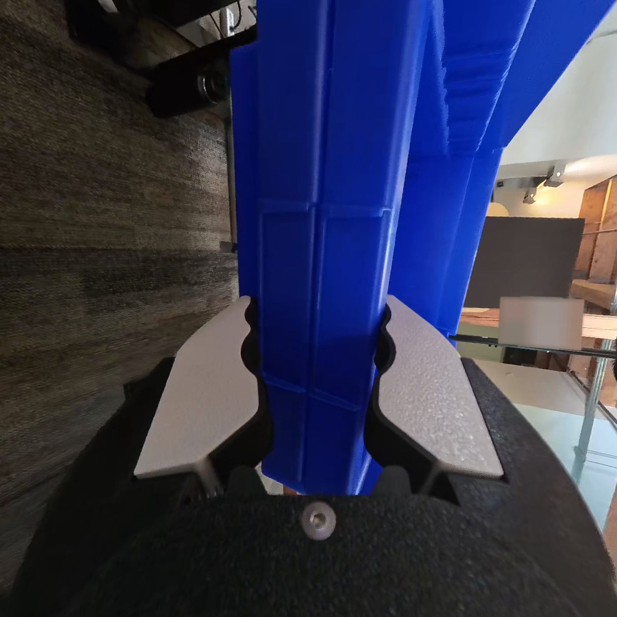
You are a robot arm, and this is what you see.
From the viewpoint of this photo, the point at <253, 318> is twelve centimetres away.
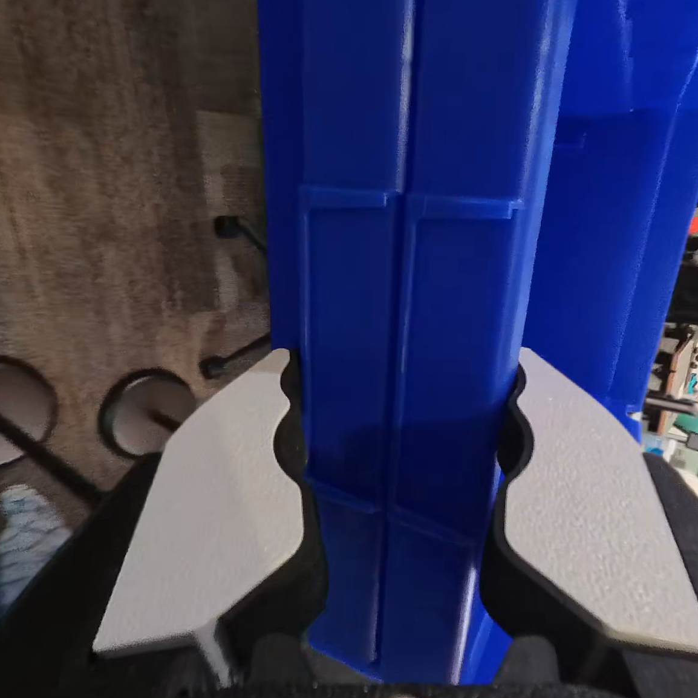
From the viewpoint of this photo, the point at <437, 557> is twelve centimetres away.
